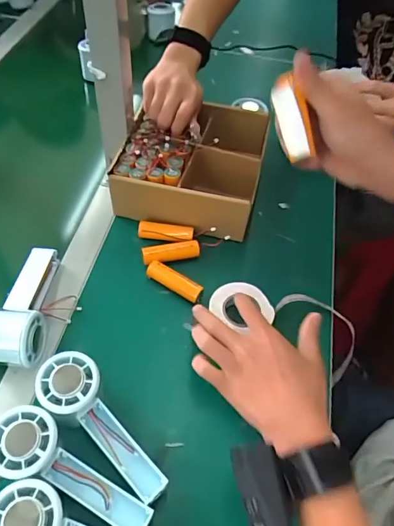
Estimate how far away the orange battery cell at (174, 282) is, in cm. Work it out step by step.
Opposite edges: (147, 265), (200, 296)
Real size ≈ 7.2 cm
Size in the image = sqrt((200 - 147)^2 + (296 - 265)^2) = 61 px
Focal length ≈ 420 px
Distance = focal length * real size / size in the image = 420 * 7.2 / 61 = 49.6 cm
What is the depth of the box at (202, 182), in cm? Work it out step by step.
Opposite edges: (109, 168), (254, 200)
Real size ≈ 20.9 cm
Size in the image = sqrt((254 - 109)^2 + (200 - 168)^2) = 148 px
Distance = focal length * real size / size in the image = 420 * 20.9 / 148 = 59.3 cm
